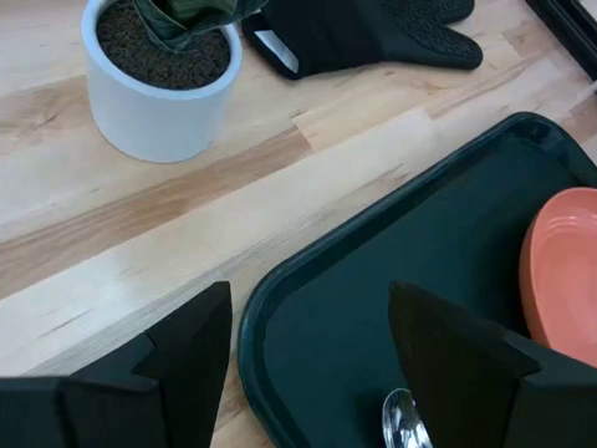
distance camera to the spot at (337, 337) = 28.8 cm
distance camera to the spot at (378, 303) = 31.3 cm
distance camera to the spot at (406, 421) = 27.4 cm
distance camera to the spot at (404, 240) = 34.6 cm
